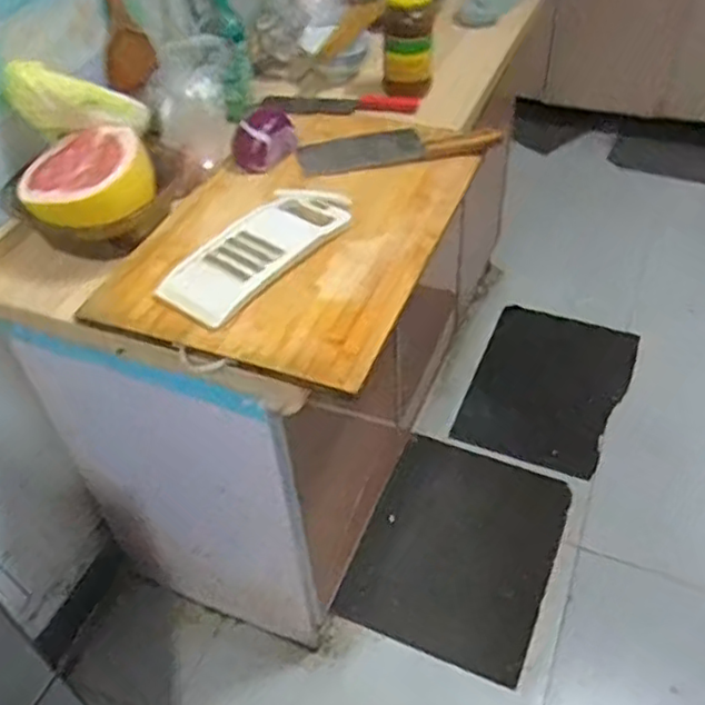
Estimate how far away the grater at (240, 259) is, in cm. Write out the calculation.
Endpoints: (180, 311), (328, 192)
Real size: about 24.0 cm
Size in pixels = sqrt((328 - 180)^2 + (311 - 192)^2) = 190 px
Focal length: about 730 px
Depth = focal length * real size / size in pixels = 730 * 24.0 / 190 = 92.2 cm
